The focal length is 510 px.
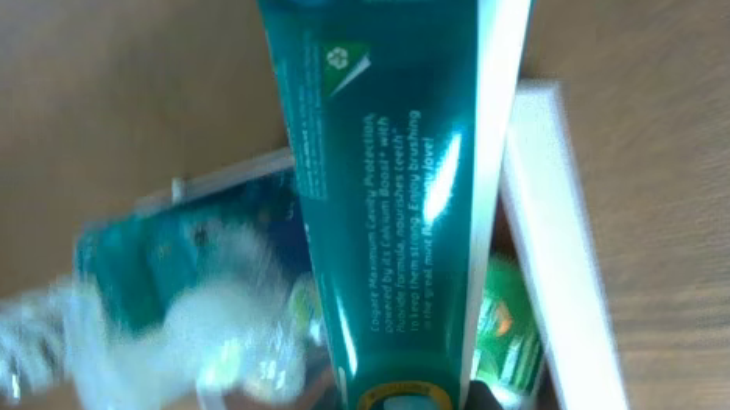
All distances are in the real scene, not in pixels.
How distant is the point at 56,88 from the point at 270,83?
0.765 ft

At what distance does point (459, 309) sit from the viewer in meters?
0.065

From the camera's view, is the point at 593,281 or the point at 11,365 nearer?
the point at 11,365

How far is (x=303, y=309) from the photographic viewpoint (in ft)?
0.714

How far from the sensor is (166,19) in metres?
0.350

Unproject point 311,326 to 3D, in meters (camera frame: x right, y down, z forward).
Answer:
(-0.023, 0.053, 0.219)

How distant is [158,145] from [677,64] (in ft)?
1.091

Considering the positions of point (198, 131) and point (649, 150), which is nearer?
point (649, 150)

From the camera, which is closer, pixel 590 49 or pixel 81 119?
pixel 590 49

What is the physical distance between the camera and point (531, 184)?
0.572 feet

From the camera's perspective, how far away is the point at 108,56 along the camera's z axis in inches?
15.35

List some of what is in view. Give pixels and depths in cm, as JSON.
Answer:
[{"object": "green-and-white plastic toothpaste tube", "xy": [396, 181], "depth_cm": 5.9}]

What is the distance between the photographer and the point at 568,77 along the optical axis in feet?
0.733

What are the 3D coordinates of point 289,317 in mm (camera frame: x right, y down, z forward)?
(-31, 47, 212)

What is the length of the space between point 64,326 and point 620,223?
23.0cm

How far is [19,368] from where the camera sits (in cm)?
18.0

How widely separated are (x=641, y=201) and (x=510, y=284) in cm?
6.9

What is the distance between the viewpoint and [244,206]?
9.25 inches
